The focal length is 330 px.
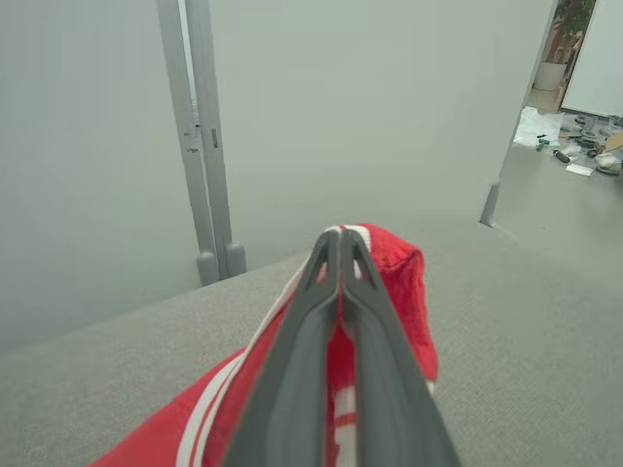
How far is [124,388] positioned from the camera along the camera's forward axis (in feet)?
1.052

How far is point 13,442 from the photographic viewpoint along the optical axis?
0.896ft

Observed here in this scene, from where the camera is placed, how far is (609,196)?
1547 millimetres

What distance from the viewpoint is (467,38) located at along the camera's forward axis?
2.468 feet

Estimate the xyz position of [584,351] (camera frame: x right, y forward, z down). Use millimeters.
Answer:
(329, 379, 143)

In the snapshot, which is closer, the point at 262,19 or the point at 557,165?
the point at 262,19

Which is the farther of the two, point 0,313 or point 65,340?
point 0,313

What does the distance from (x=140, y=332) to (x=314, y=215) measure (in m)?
0.532

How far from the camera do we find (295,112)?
68.0cm

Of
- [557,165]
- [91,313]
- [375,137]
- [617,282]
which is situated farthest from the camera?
[557,165]

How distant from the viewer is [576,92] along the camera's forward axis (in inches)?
122.75

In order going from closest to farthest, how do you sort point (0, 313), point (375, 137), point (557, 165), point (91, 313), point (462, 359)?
point (462, 359), point (0, 313), point (91, 313), point (375, 137), point (557, 165)

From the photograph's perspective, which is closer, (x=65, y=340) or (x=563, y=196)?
(x=65, y=340)

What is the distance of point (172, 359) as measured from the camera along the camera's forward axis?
13.81 inches

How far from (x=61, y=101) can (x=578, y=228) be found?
5.424 feet

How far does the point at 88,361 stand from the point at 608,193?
216.0cm

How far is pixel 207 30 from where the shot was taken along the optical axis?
0.535 meters

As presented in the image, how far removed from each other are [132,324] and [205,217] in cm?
33.8

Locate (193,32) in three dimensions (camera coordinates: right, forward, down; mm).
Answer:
(-192, 527, -327)

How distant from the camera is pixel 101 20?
46.1 centimetres

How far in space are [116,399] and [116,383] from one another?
1.9cm

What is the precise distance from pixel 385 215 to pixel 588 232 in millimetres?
929

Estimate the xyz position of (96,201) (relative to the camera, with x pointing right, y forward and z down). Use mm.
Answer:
(-369, 574, -55)
